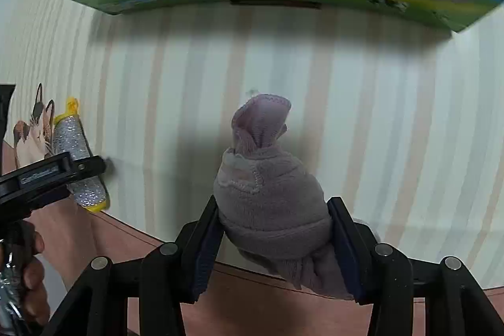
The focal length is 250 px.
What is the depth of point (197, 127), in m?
0.19
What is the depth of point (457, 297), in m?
0.04
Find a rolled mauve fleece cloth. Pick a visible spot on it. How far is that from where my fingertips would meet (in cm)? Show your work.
Where the fingertips would meet: pixel (279, 205), depth ≈ 12.9 cm
Rolled mauve fleece cloth: pixel (269, 187), depth ≈ 9.3 cm
Forward = object depth - fingertip depth = 9.3 - 12.9 = -3.6 cm
Right of the fingertips ≈ -0.4 cm
Down from the fingertips ≈ -1.7 cm
Total distance = sqrt(forward^2 + right^2 + down^2) = sqrt((-3.6)^2 + (-0.4)^2 + (-1.7)^2) = 4.0 cm
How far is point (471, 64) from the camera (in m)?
0.14
